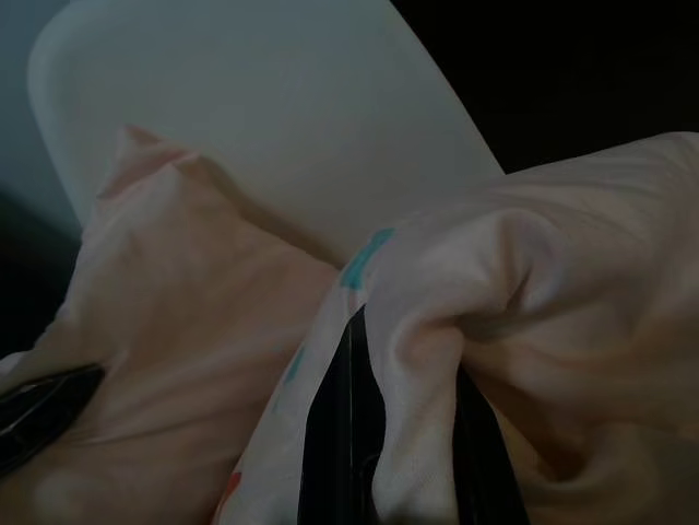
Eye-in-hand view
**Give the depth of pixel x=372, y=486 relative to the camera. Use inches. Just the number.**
2.6

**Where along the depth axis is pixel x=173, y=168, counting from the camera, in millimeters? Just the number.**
291

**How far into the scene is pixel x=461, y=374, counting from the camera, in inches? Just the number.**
3.0

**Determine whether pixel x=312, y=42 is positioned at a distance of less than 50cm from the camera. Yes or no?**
yes

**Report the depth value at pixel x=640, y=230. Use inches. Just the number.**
3.8

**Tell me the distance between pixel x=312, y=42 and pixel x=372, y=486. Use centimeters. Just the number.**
31.1

